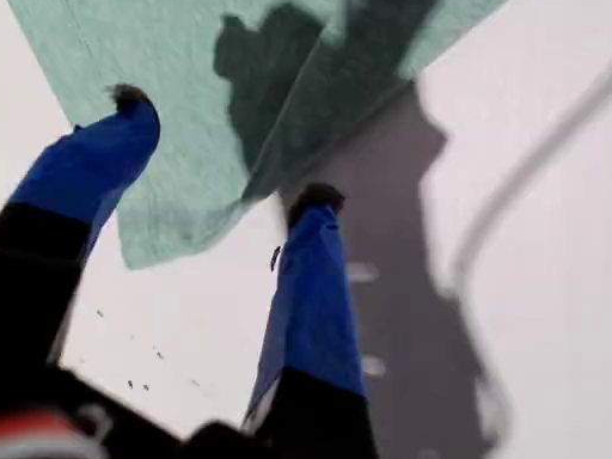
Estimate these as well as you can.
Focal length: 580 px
What depth does the camera see pixel column 171, row 265 at (millimetres)? Number only.

254

Of the two, pixel column 233, row 314 and pixel column 386, row 163, which one is farther back?

pixel column 233, row 314

Is the camera closer to pixel column 410, row 184 than to pixel column 405, row 424? Write 1 for yes and 0 for no.

1

How far back from the lens is pixel column 466, row 341 (millimetres)? Number only.

214

How far does the camera sit from pixel column 220, row 184 (millimetres)? Number only.

225

Pixel column 171, row 265 from pixel column 386, row 163, distance (millimetres)? Number only.

110

Let me check the distance from pixel column 233, row 314 to pixel column 466, row 341. Give it in millimetres. Number only.

97

